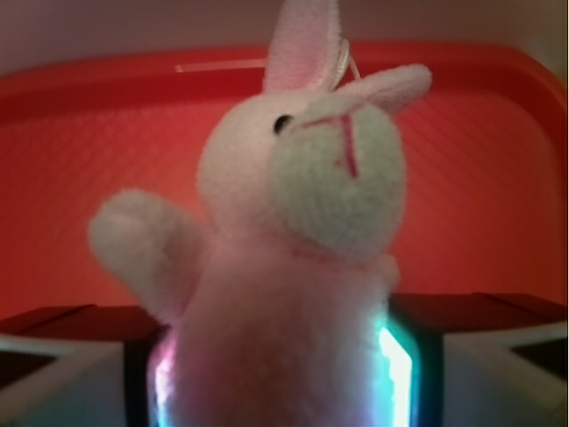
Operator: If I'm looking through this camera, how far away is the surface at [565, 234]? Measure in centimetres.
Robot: Estimated at 13.0 centimetres.
